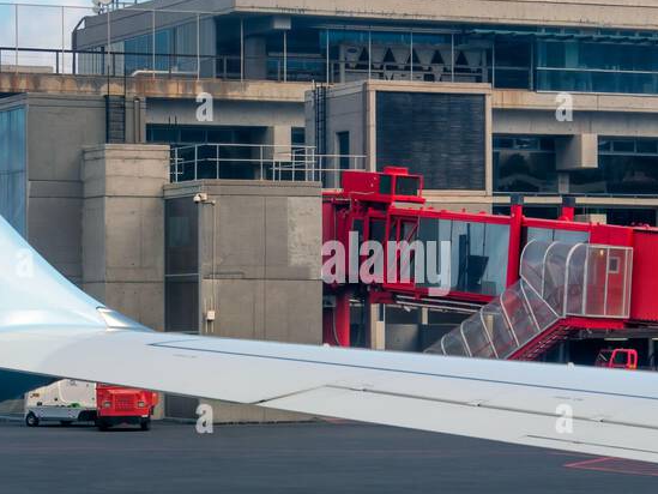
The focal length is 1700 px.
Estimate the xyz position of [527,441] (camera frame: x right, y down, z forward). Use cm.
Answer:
(101, 99, 858)

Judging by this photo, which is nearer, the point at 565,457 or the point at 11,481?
the point at 11,481

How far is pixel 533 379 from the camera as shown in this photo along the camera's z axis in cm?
1010

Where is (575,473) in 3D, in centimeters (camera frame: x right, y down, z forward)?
(592, 541, 4044)

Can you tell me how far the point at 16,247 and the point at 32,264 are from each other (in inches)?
6.3

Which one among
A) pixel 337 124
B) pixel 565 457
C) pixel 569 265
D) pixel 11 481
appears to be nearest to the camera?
pixel 11 481

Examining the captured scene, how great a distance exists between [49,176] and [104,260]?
13.5ft

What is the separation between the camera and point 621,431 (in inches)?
348

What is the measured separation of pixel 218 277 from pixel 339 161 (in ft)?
58.0

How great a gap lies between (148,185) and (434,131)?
749 inches

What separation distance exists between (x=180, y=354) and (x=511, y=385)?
86.1 inches

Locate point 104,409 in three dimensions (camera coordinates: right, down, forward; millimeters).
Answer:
(-7659, 5557, 58260)

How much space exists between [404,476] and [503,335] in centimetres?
1909

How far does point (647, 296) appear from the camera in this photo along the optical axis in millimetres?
56872

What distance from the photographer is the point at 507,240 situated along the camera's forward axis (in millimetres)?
60138

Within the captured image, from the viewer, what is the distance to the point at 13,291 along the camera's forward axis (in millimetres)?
11166

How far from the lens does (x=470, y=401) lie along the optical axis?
31.7ft

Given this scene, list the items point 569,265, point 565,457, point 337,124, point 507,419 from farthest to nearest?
point 337,124
point 569,265
point 565,457
point 507,419

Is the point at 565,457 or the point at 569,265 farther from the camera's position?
the point at 569,265

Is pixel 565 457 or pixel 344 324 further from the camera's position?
pixel 344 324

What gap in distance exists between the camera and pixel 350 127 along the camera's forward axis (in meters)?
78.6

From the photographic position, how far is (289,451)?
48.4 metres

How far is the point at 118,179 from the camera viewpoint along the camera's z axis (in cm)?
6428
